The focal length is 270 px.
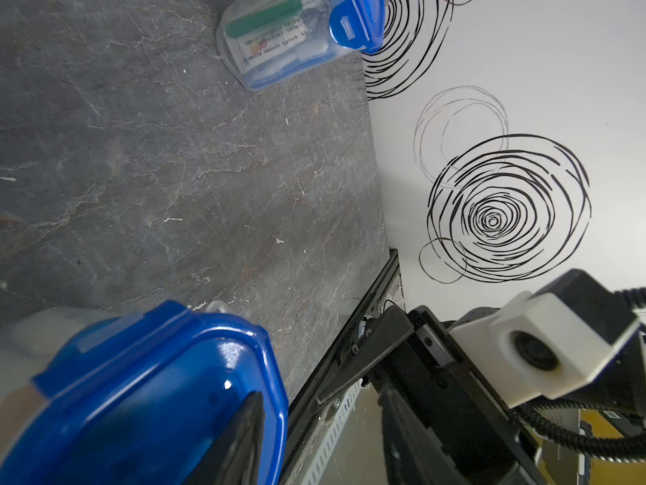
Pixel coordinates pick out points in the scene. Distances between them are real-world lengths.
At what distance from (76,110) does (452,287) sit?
0.777 m

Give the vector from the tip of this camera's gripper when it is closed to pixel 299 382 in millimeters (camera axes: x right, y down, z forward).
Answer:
(-30, 123, 262)

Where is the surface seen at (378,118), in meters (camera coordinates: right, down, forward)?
(0.137, -0.287, 0.674)

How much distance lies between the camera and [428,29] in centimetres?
58.0

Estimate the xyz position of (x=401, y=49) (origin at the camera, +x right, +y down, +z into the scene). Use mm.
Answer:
(177, -404, 612)

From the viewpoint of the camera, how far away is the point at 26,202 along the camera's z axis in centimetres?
15.1

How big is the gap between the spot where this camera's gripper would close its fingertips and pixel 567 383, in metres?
0.102

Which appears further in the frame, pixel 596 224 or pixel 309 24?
pixel 596 224

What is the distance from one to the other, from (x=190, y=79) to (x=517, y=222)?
67.3 cm

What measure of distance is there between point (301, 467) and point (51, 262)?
350 millimetres

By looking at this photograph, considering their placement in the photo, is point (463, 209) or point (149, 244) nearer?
point (149, 244)

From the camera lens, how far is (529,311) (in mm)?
116

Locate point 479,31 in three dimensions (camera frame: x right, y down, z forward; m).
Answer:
(0.311, -0.391, 0.543)

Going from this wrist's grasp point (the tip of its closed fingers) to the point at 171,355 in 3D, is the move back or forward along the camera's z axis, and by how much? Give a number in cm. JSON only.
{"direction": "back", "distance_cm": 2.1}

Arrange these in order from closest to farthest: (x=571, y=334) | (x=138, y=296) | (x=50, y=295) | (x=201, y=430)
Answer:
(x=201, y=430) → (x=571, y=334) → (x=50, y=295) → (x=138, y=296)

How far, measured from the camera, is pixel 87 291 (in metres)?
0.172

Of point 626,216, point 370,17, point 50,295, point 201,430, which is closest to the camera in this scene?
point 201,430

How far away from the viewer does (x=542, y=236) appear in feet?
1.964

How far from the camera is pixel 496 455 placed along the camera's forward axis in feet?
0.497

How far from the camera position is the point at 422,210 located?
0.696 m

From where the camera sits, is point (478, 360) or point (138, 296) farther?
point (138, 296)

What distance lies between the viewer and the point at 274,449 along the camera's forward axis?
3.98 inches

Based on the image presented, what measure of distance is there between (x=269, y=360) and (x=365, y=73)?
0.708 metres

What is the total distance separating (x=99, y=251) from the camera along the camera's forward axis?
179mm

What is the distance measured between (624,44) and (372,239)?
52.2 cm

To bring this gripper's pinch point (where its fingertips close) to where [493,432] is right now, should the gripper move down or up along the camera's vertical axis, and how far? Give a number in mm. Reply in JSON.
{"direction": "down", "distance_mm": 48}

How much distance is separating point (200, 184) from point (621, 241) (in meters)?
0.767
